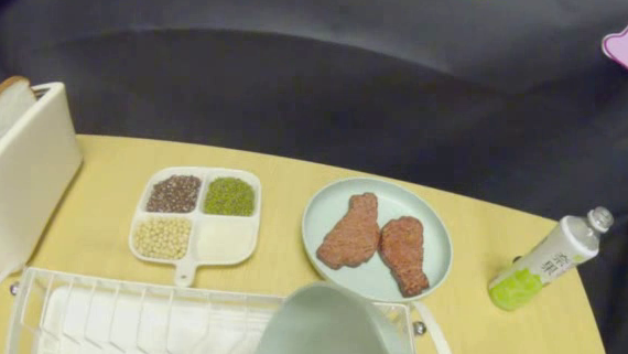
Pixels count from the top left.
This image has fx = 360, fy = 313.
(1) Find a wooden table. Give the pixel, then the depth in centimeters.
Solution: (517, 349), 35.5 cm
